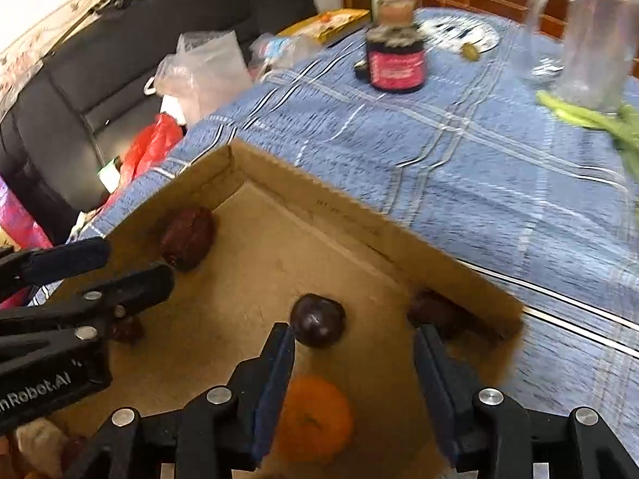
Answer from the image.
[request] I'm curious how wide the dark round fruit at <317, 319> is. Reply in plain English.
[reply] Side to side, the width of the dark round fruit at <317, 319> is about 1.1 inches.
[request] how far is it the dark round fruit at <317, 319> to the open cardboard box at <335, 204>
Reply in plain English.
[reply] The actual distance between the dark round fruit at <317, 319> and the open cardboard box at <335, 204> is close to 2.3 inches.
[request] What's the camera depth reading for the open cardboard box at <335, 204>? Reply in plain English.
[reply] In camera coordinates, the open cardboard box at <335, 204> has a depth of 6.6 inches.
